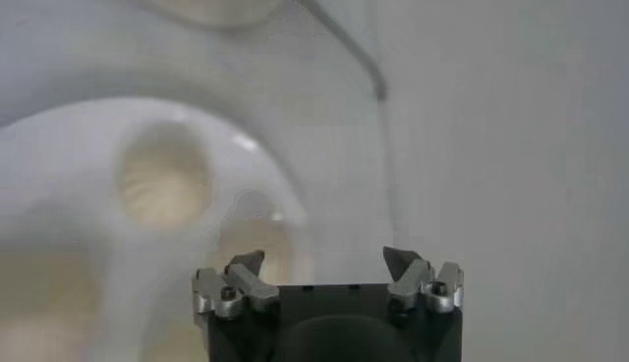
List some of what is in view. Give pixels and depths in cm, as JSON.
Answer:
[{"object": "blurred plate", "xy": [59, 148], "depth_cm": 25.8}]

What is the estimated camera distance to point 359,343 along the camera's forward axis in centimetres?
12.8

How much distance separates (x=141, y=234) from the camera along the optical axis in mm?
294

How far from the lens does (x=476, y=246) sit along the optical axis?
1.578ft

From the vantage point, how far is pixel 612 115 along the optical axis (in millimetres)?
404

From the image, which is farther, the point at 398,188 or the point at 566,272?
the point at 398,188

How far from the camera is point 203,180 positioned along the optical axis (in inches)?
13.27

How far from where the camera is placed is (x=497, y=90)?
48.0 centimetres

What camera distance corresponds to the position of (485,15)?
491 mm

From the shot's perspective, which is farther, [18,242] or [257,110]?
[257,110]

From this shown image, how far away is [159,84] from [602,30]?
552mm

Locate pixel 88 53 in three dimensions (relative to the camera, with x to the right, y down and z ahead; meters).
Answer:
(-0.215, -0.126, 0.303)

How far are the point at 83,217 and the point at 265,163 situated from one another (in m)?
0.18

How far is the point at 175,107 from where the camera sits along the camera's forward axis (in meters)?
0.32

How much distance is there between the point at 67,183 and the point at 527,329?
54.8cm

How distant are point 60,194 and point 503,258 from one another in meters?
0.52

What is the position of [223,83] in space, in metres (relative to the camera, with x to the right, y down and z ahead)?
(-0.111, -0.124, 0.387)

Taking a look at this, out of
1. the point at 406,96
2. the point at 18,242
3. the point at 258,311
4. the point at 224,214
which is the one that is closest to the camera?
the point at 258,311
